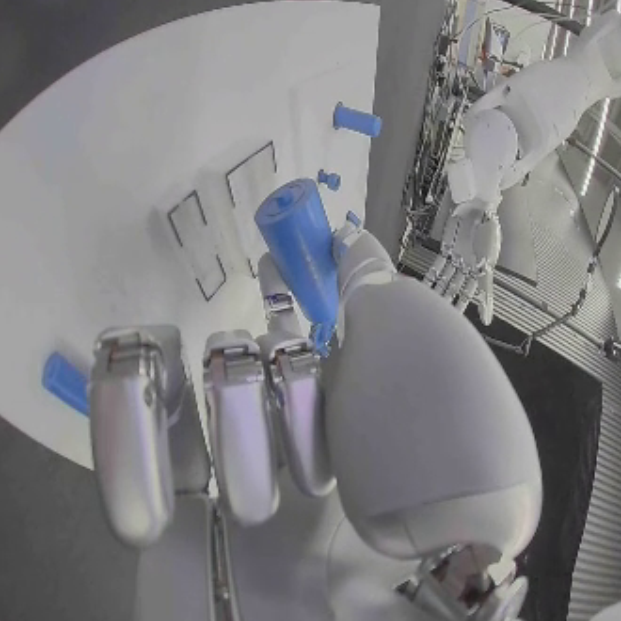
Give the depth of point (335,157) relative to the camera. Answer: Roughly 24.0 centimetres
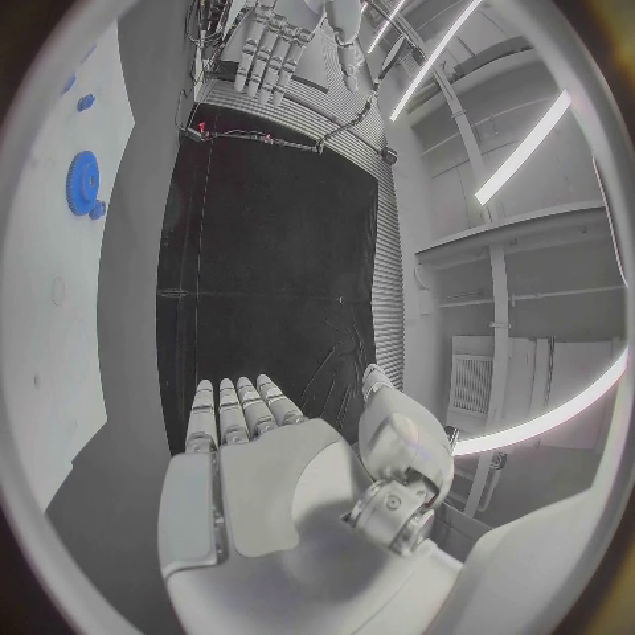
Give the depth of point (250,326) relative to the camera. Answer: Roughly 84.6 centimetres
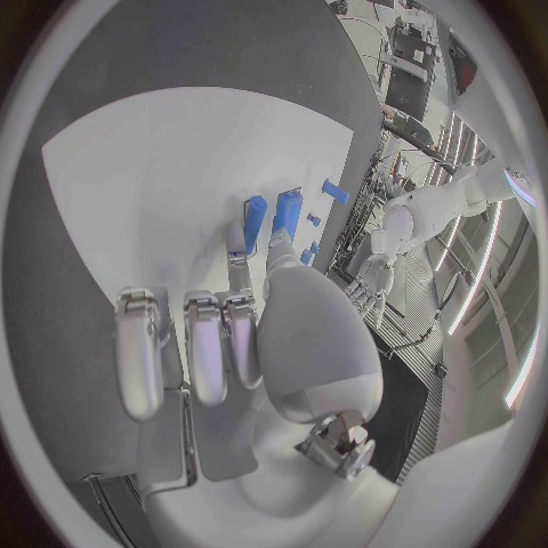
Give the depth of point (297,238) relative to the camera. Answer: Roughly 24.9 centimetres
